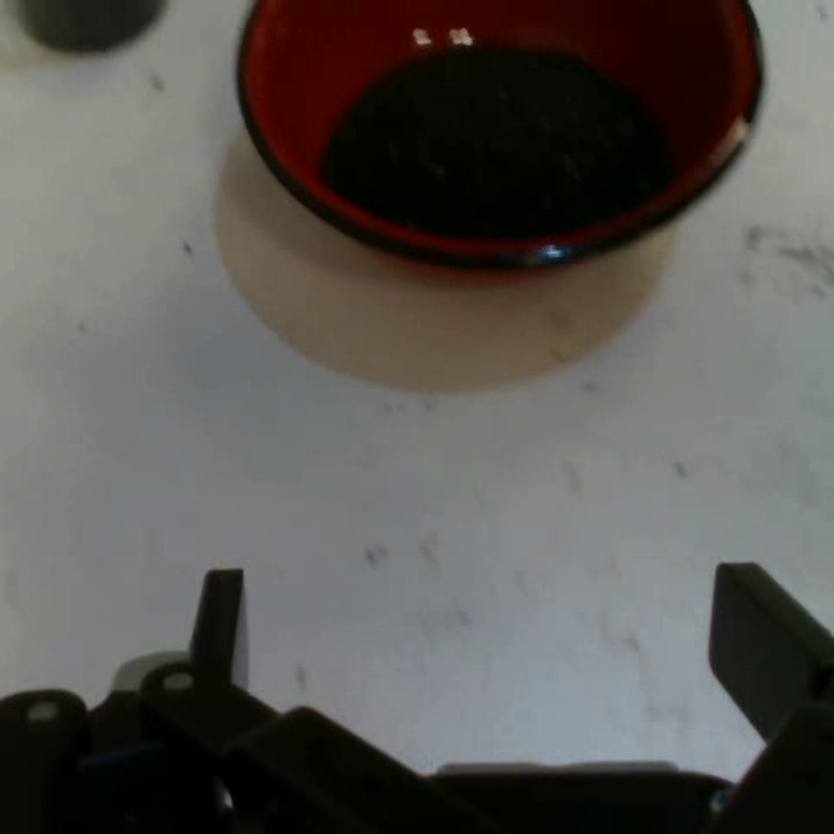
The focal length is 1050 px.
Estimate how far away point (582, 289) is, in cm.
34.5
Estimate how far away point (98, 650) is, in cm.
30.7
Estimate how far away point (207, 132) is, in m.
0.39
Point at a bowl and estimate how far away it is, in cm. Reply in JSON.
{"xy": [504, 122], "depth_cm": 36.8}
